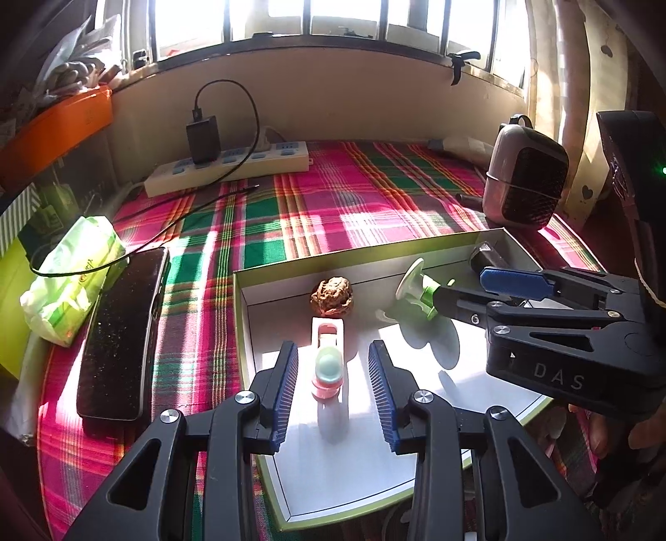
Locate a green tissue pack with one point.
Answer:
(68, 298)

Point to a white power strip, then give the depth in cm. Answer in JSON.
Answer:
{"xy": [273, 164], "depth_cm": 32.3}

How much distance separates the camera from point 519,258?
196mm

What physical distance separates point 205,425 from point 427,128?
0.595m

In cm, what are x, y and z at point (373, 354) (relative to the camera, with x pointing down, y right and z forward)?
(3.2, 1.8, 11.0)

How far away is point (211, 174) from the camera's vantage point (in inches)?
12.24

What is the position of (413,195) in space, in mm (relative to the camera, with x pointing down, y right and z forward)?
(-112, 104, 303)

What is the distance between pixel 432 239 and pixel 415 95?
1.351ft

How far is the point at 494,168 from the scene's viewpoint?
9.31 inches

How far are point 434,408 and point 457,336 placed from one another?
4.46 inches

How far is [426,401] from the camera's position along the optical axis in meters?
0.074

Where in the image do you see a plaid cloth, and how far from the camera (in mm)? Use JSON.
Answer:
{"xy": [333, 200], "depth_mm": 283}

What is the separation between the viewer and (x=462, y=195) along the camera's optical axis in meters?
0.308

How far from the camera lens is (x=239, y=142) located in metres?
0.403

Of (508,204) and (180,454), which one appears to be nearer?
(180,454)

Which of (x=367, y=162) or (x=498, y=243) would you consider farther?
(x=367, y=162)

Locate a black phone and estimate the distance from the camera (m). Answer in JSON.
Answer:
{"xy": [121, 337], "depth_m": 0.142}

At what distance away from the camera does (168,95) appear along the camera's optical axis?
293 millimetres

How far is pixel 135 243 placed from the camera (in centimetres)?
23.0

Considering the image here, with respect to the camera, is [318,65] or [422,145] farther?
[422,145]

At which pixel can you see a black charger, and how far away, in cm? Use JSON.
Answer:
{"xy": [203, 140], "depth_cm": 29.2}

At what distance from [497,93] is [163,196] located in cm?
73.1
